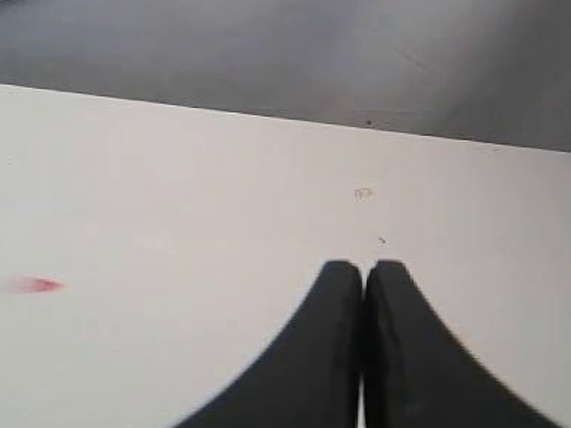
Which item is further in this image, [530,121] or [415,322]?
[530,121]

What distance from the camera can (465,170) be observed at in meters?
0.66

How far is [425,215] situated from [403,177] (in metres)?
0.06

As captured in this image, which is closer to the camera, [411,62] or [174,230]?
[174,230]

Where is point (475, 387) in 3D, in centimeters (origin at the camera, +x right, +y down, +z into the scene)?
(2.0, 1.9, 7.8)

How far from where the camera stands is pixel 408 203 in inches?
23.43

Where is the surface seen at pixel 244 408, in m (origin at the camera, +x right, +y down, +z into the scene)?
(-0.004, 0.019, 0.074)

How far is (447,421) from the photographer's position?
7.0 cm

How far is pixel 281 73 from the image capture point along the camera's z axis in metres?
0.99

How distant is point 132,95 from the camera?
1.02 metres

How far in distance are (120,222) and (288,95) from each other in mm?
516

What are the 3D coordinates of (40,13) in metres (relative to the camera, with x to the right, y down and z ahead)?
(-0.323, -0.266, 0.972)

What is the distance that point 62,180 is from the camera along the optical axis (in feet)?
1.90

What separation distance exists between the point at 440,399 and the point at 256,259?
43.6 cm

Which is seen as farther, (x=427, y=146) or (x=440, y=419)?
(x=427, y=146)

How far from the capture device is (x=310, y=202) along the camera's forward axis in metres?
0.58

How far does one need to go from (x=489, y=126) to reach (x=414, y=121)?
110mm

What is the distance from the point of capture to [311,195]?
1.945 ft

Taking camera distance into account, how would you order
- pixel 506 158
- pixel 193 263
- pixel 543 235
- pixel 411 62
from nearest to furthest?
1. pixel 193 263
2. pixel 543 235
3. pixel 506 158
4. pixel 411 62

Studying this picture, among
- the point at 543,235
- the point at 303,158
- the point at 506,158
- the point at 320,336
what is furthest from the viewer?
the point at 506,158

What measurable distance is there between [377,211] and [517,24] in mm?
492

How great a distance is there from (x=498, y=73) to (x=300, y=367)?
0.95 meters

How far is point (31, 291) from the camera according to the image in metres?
0.46
